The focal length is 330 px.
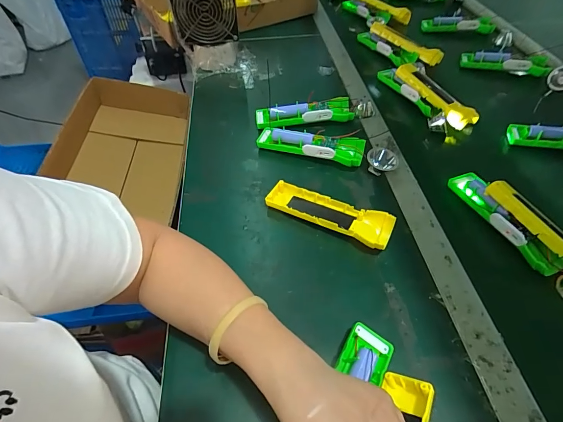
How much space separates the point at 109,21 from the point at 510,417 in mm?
2076

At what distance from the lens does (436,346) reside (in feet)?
1.09

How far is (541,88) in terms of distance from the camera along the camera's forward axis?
677mm

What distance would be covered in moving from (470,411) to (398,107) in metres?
0.52

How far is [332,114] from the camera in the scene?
0.55 m

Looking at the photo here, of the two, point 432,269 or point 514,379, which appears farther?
point 432,269

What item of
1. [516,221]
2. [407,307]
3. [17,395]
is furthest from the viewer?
[516,221]

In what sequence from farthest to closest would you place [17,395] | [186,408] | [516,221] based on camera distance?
[516,221] > [186,408] > [17,395]

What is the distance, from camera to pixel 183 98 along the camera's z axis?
78.0 cm

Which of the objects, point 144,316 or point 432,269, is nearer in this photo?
point 432,269

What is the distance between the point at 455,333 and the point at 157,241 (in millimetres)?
312

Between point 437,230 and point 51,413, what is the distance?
0.41 metres

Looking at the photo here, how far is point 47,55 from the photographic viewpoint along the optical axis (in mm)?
2251

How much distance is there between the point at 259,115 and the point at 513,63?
53.8 centimetres

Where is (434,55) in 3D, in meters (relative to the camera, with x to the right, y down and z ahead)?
(0.314, -0.320, 0.677)

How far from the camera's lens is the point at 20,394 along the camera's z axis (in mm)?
166

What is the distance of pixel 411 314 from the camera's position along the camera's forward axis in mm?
354

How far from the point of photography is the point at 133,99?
2.537 feet

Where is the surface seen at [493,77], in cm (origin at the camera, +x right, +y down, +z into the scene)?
(45.2, -28.6, 70.5)

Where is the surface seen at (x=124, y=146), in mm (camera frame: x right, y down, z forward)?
(-353, -145, 742)

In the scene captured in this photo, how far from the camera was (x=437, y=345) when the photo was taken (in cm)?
33.2

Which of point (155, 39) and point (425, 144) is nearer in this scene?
point (425, 144)

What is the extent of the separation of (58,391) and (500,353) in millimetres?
370
